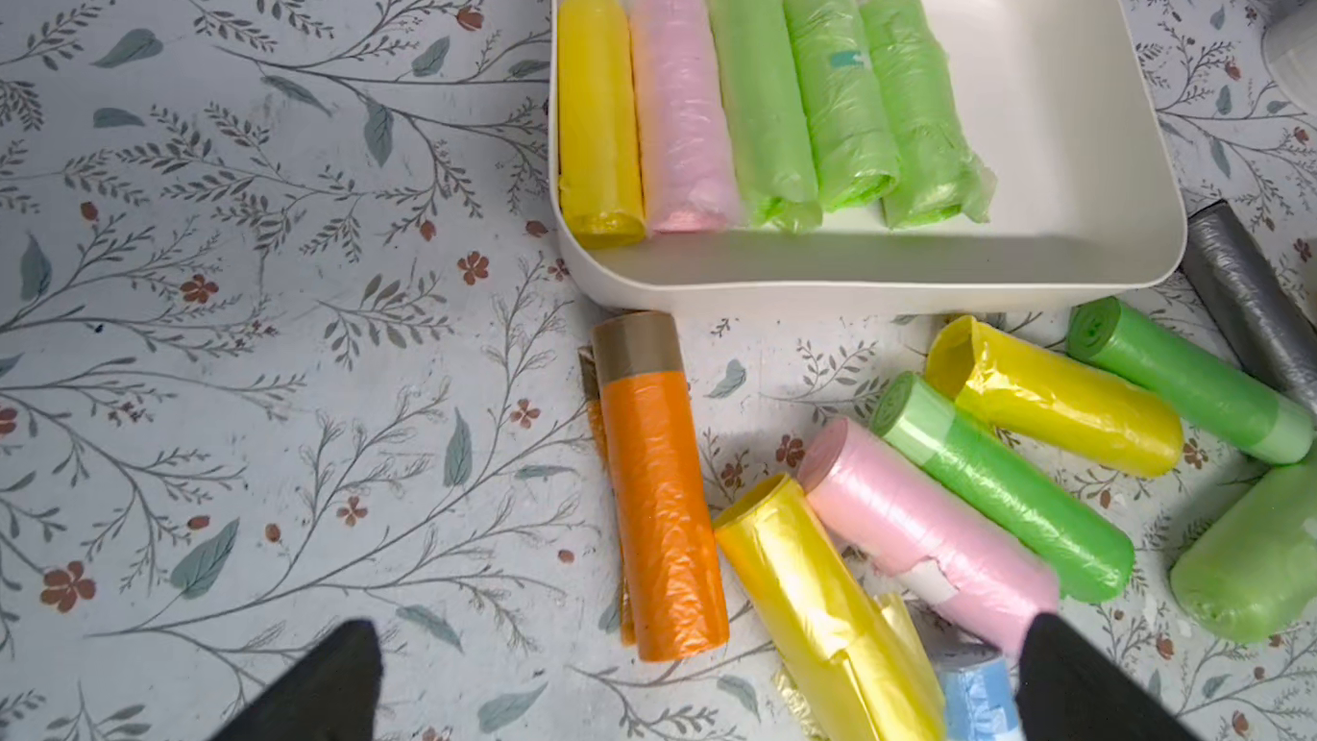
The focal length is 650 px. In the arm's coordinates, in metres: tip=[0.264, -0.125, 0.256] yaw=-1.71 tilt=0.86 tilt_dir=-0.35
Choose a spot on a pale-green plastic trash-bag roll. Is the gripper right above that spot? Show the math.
Pale-green plastic trash-bag roll: pixel (948, 185)
Where the gripper would land: (578, 582)
Offset right in the image ≈ 0.195 m
Offset up in the image ≈ 0.195 m
Image right, in the arm's axes = (cos(yaw), sin(yaw)) = (cos(-1.71), sin(-1.71)) = (-0.139, -0.990)
Image up, in the arm's axes = (-sin(yaw), cos(yaw)) = (0.990, -0.139)
Move = offset right × image right + offset up × image up = 0.195 × (-0.139, -0.990) + 0.195 × (0.990, -0.139) = (0.166, -0.220) m
Target = tip + move = (0.264, -0.125) + (0.166, -0.220) = (0.430, -0.345) m
Distance to move = √(0.166² + (-0.220)²) = 0.276 m
Lined up (within 0.02 m)? 0.276 ≥ 0.02, so no
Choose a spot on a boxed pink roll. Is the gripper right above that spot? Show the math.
Boxed pink roll: pixel (686, 150)
Where the gripper would land: (578, 582)
Offset right in the image ≈ 0.040 m
Offset up in the image ≈ 0.195 m
Image right, in the arm's axes = (cos(yaw), sin(yaw)) = (cos(-1.71), sin(-1.71)) = (-0.139, -0.990)
Image up, in the arm's axes = (-sin(yaw), cos(yaw)) = (0.990, -0.139)
Move = offset right × image right + offset up × image up = 0.040 × (-0.139, -0.990) + 0.195 × (0.990, -0.139) = (0.187, -0.067) m
Target = tip + move = (0.264, -0.125) + (0.187, -0.067) = (0.451, -0.192) m
Distance to move = √(0.187² + (-0.067)²) = 0.199 m
Lined up (within 0.02 m)? 0.199 ≥ 0.02, so no
